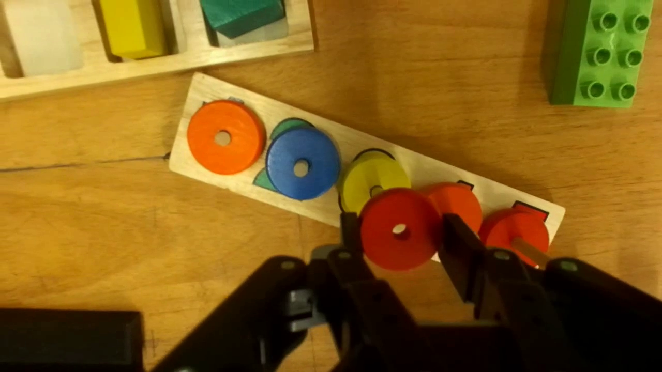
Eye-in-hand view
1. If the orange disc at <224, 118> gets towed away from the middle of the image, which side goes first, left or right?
Left
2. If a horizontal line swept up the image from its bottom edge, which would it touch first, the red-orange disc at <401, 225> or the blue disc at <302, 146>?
The red-orange disc
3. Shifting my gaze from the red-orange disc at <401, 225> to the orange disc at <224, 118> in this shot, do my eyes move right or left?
Left
